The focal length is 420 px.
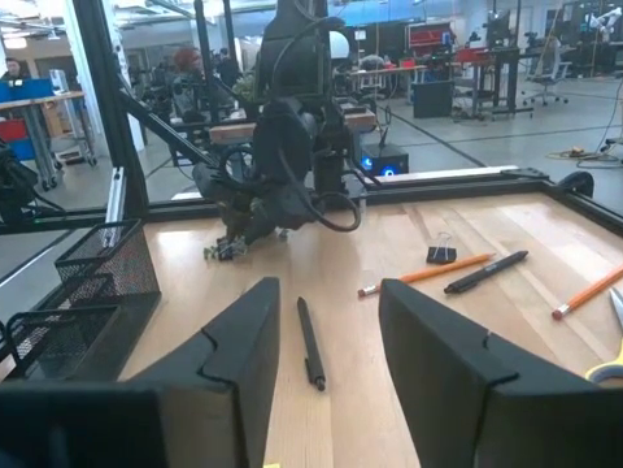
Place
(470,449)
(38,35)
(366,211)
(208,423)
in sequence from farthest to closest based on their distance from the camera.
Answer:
1. (38,35)
2. (366,211)
3. (470,449)
4. (208,423)

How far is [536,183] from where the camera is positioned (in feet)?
2.424

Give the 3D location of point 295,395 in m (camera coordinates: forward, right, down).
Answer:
(0.333, -0.013, 0.128)

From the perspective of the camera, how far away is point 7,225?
780mm

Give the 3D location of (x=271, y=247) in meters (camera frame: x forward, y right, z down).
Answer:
(0.619, -0.059, 0.020)

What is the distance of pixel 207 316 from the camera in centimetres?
45.4

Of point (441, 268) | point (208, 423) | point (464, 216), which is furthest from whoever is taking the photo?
point (464, 216)

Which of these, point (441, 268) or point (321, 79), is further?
point (441, 268)

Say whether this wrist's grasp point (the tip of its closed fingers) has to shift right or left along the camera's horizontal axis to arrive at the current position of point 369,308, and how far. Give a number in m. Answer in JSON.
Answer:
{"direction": "right", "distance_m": 0.053}

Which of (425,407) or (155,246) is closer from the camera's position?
(425,407)

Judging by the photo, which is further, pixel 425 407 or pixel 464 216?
pixel 464 216

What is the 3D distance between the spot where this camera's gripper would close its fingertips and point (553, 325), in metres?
0.359

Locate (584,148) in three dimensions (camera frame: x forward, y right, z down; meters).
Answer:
(3.650, 2.310, -0.720)

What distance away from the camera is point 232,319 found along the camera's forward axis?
0.257 feet

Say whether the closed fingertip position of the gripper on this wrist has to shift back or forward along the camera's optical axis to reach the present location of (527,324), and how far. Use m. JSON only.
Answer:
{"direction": "forward", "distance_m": 0.286}

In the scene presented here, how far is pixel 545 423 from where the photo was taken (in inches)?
1.94

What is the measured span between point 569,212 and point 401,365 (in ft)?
2.193

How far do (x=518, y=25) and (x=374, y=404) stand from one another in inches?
196.72

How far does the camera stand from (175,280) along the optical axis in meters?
0.543

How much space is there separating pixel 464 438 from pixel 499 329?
14.25 inches

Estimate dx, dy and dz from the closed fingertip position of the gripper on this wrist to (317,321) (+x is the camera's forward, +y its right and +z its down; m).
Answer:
(0.320, -0.001, 0.070)

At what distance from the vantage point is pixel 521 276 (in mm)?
481

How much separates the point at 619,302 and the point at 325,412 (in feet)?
0.992

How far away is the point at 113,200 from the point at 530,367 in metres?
0.748

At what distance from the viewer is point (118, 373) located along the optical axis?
369mm

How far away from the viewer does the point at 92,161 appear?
16.465ft

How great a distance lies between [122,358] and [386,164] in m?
2.424
